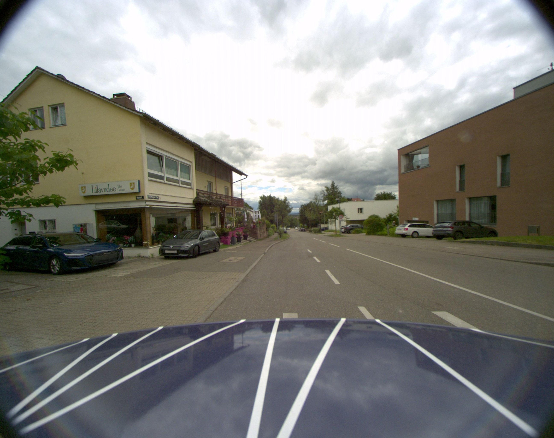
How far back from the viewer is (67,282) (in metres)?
6.21

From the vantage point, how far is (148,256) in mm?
9924

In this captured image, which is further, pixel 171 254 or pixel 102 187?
pixel 102 187

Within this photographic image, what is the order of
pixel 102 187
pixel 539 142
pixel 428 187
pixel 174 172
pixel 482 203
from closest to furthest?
pixel 102 187 → pixel 174 172 → pixel 539 142 → pixel 482 203 → pixel 428 187

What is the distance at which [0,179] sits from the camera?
642 centimetres

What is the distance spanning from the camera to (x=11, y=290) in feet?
17.6

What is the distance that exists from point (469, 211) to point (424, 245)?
10.8 meters

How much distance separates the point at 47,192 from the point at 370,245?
19760 millimetres

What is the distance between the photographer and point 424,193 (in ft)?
74.4

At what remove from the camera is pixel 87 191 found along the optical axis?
9989mm

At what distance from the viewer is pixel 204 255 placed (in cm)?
1179

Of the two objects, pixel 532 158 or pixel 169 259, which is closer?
pixel 169 259

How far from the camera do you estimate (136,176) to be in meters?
9.66

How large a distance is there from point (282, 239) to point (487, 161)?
19864mm

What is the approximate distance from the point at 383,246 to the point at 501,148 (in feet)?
43.9

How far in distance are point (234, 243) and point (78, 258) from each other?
11849 mm

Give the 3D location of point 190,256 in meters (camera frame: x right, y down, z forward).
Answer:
(-4.29, 1.74, 9.59)

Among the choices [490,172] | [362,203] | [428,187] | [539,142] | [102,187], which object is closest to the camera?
[102,187]

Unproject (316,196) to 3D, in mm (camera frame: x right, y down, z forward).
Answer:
(8174, -5387, 41587)

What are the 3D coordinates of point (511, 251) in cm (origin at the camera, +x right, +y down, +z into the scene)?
(1091, 140, 908)

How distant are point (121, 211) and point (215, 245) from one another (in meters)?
5.03

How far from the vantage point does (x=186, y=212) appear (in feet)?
44.1

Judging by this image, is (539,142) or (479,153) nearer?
(539,142)
